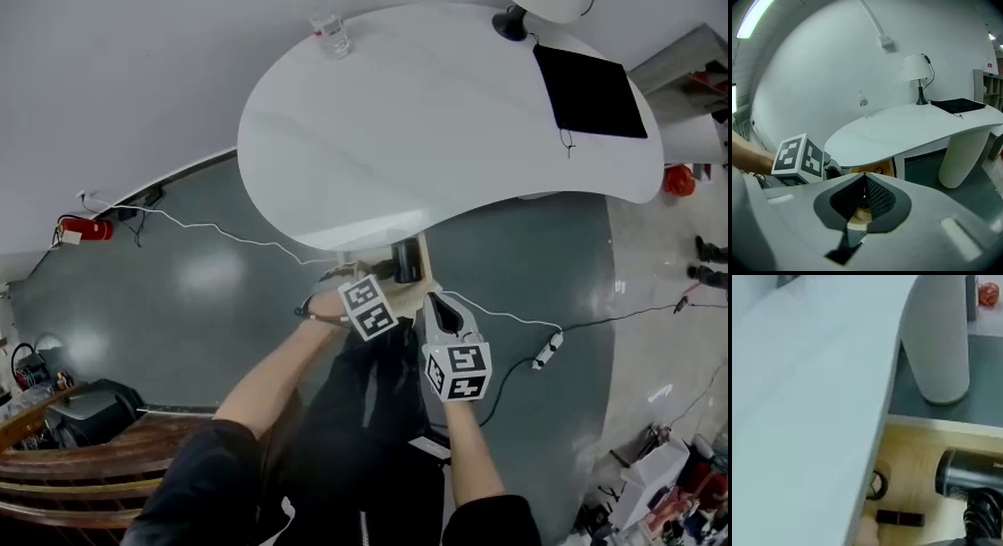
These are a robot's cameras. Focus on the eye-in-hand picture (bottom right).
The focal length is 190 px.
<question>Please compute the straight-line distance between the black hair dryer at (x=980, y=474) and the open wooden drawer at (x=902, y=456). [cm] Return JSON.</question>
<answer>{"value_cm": 15.2}</answer>
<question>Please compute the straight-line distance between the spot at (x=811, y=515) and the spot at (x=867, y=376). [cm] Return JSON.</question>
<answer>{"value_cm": 8.7}</answer>
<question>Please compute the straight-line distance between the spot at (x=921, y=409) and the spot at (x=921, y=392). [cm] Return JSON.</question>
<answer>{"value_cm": 8.7}</answer>
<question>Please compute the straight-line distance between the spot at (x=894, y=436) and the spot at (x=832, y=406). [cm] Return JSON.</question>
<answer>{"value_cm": 18.2}</answer>
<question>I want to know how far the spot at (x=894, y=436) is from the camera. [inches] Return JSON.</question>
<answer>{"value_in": 11.8}</answer>
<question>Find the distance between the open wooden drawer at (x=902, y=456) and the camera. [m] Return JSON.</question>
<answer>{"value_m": 0.335}</answer>
